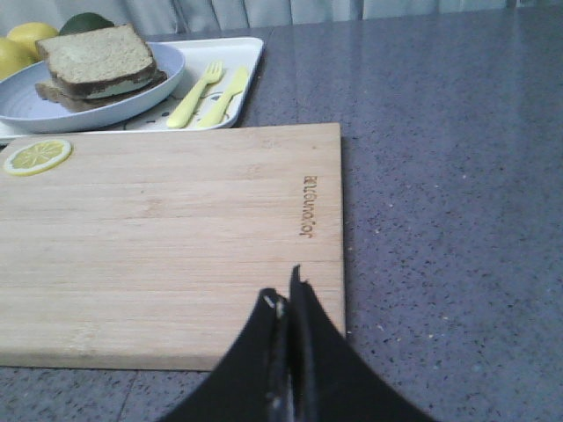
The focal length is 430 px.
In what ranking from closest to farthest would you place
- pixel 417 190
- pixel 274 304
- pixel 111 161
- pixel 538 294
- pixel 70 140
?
pixel 274 304, pixel 538 294, pixel 417 190, pixel 111 161, pixel 70 140

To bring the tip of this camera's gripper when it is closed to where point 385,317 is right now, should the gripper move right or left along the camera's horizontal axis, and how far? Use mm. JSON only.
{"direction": "right", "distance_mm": 59}

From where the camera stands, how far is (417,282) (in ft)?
0.88

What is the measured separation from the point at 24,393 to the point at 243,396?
8.98 inches

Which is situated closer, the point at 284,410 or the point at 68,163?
the point at 284,410

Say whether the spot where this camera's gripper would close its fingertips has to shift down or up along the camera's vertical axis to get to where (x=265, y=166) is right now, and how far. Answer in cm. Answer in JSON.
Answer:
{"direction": "up", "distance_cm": 6.0}

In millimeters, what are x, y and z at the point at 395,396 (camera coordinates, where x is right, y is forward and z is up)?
(18, 67, -30)

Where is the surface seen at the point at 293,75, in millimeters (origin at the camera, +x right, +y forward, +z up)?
(18, 546, 158)

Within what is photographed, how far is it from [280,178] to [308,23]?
0.45 metres

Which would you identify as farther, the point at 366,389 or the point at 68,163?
the point at 68,163

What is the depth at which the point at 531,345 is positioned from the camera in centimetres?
22.8

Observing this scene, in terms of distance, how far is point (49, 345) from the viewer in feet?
0.79

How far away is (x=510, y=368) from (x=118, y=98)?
42.8cm

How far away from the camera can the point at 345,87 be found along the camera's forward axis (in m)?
0.50

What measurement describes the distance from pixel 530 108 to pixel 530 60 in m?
0.12

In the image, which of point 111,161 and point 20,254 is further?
point 111,161

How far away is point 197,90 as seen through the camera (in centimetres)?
50.4

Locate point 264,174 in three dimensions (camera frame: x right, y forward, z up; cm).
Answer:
(-1.2, 34.9, 2.1)

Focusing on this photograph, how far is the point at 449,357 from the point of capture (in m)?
0.23

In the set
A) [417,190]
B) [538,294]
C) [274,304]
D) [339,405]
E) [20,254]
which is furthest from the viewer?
[417,190]

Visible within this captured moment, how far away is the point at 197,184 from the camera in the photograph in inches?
13.71

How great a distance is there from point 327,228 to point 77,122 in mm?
292

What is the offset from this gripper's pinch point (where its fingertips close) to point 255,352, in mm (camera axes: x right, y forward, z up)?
(-7, -36, 4)

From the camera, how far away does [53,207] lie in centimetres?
34.3

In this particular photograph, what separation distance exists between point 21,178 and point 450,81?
0.44 m

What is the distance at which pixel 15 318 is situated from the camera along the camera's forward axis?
0.26 metres

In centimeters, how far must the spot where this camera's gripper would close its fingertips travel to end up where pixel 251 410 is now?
5.3
